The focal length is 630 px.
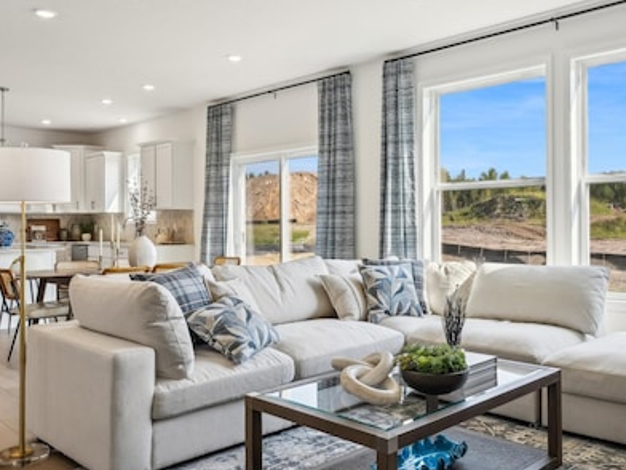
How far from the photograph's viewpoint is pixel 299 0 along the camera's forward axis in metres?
4.30

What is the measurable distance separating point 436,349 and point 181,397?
1.20m

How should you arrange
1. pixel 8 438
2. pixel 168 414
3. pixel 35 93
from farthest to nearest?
pixel 35 93 > pixel 8 438 > pixel 168 414

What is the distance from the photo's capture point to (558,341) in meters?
3.57

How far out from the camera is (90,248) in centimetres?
970

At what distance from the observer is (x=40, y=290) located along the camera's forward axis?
6.28 metres

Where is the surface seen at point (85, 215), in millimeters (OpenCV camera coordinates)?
(-3809, -337, 10874)

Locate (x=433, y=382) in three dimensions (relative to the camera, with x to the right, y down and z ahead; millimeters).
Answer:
(466, 569, 2393)

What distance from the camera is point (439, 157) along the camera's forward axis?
546cm

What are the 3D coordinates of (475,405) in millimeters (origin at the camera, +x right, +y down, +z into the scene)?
(622, 651, 2366)

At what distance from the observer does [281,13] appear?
4.57 m

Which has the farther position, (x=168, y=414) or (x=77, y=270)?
(x=77, y=270)

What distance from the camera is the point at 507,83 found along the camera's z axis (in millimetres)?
4962

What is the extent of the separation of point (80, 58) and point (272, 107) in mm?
2041

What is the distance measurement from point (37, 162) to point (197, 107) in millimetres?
5138

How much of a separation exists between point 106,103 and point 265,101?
219 cm

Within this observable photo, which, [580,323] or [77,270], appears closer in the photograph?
[580,323]

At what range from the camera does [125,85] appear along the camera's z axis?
697 centimetres

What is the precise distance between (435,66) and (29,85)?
4.42 metres

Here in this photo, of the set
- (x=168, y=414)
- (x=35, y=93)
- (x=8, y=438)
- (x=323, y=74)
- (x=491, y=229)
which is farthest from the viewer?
(x=35, y=93)

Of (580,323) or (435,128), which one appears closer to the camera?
(580,323)

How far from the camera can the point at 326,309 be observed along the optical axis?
446 centimetres

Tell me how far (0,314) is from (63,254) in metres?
3.41
